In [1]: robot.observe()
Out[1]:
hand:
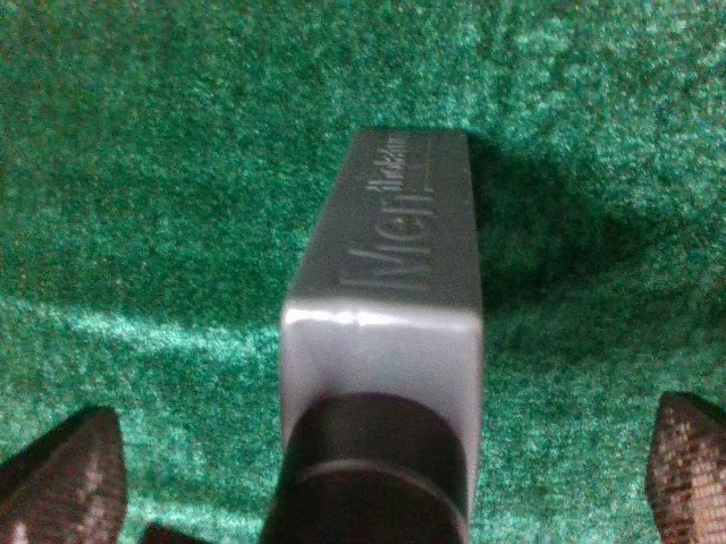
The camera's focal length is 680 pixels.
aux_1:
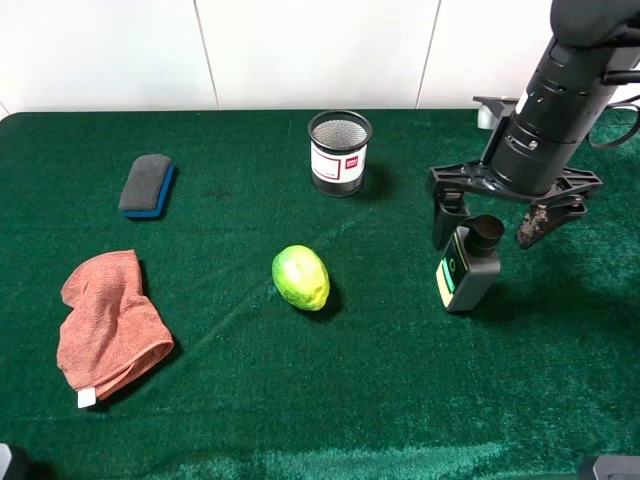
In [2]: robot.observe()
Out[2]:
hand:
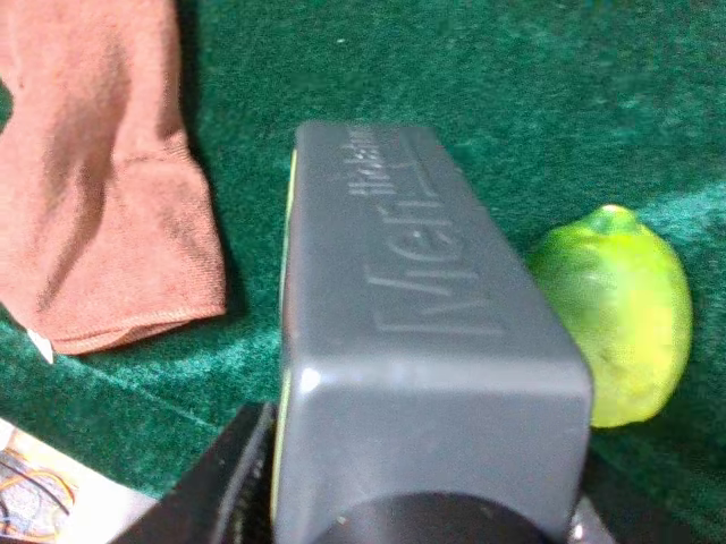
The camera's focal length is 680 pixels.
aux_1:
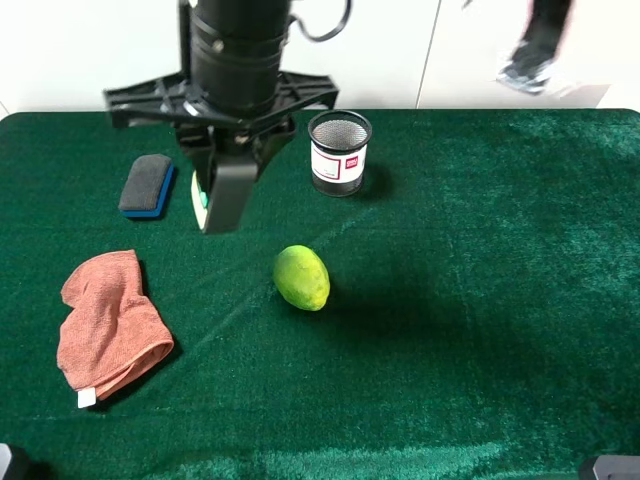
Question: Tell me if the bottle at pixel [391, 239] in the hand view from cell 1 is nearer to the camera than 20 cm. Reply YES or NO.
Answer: YES

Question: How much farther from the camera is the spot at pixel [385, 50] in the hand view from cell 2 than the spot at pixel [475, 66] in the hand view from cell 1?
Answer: 10.3 cm

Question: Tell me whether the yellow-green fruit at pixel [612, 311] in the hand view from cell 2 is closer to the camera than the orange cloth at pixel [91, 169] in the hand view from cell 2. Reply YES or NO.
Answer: YES

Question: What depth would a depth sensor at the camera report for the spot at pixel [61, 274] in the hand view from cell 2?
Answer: 31.4 cm

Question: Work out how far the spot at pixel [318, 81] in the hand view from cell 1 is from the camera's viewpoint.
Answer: 19.3 cm

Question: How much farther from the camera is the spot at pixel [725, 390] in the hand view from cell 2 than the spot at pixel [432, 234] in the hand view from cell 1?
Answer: 16.5 cm

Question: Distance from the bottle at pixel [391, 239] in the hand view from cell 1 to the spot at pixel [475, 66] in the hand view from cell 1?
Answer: 8.1 cm

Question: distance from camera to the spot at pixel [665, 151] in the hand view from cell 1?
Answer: 19.2 cm

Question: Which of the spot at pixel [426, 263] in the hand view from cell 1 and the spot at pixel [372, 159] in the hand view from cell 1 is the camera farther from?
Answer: The spot at pixel [372, 159] in the hand view from cell 1

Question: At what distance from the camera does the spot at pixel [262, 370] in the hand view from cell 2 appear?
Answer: 33.9 cm

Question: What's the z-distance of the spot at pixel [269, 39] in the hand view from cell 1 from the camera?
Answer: 18.9 cm

